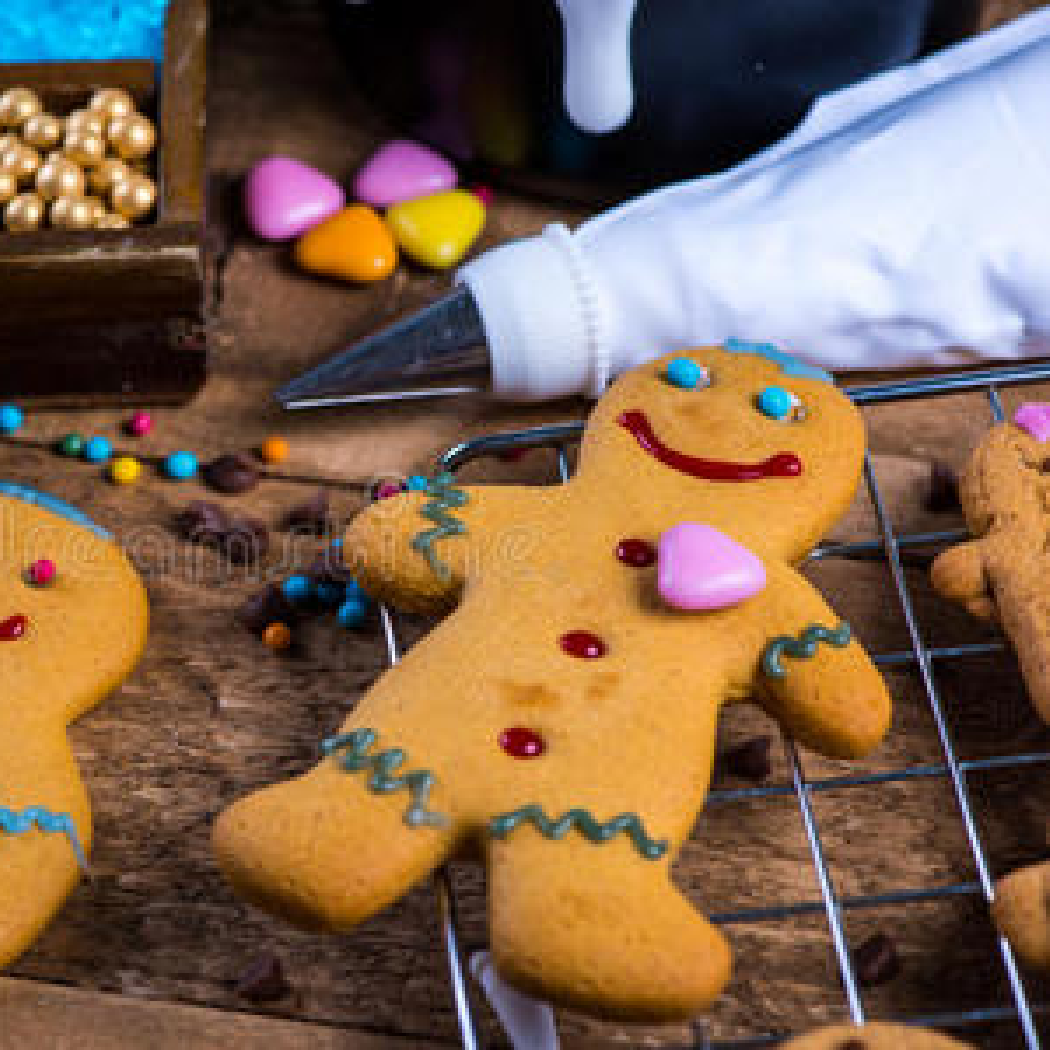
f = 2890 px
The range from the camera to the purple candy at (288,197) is 502 mm.
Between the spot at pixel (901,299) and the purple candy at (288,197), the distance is 106 mm.
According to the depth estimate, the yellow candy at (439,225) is 498 mm from the camera.
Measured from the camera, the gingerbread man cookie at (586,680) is 410 mm away.
